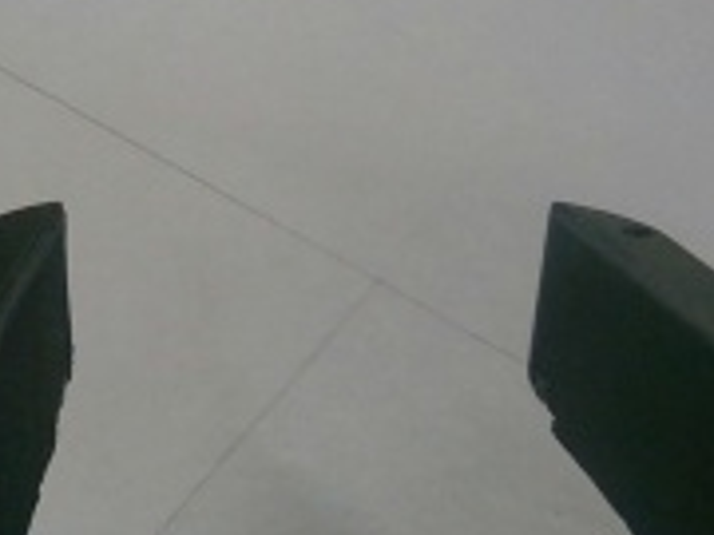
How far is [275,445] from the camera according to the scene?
0.16 metres

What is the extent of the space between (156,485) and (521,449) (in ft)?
0.22

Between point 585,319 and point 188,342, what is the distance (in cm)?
10.0

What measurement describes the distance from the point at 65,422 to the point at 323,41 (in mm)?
122

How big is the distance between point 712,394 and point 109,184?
15.5 centimetres

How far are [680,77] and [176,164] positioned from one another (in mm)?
124

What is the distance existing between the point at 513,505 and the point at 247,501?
46mm

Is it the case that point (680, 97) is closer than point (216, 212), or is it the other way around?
point (216, 212)

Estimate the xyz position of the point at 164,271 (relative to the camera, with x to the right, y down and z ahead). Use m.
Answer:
(-0.043, 0.001, 0.186)

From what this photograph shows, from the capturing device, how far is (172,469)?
159mm

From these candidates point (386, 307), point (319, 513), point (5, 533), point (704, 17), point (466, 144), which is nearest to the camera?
point (5, 533)

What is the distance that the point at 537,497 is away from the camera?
15.8 centimetres

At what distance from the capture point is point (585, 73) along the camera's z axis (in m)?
0.22

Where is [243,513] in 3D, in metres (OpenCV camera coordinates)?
(-0.021, 0.044, 0.155)

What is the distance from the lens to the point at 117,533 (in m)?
0.15

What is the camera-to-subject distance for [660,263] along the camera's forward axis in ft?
0.30

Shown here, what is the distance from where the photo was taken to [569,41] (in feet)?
0.75

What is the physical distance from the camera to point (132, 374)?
171mm

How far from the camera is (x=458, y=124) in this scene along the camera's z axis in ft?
0.70

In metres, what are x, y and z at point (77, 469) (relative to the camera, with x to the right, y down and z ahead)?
(-0.053, 0.038, 0.159)

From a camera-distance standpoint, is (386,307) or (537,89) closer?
(386,307)

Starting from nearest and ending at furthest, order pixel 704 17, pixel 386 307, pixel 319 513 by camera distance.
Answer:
1. pixel 319 513
2. pixel 386 307
3. pixel 704 17

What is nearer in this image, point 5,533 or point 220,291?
point 5,533
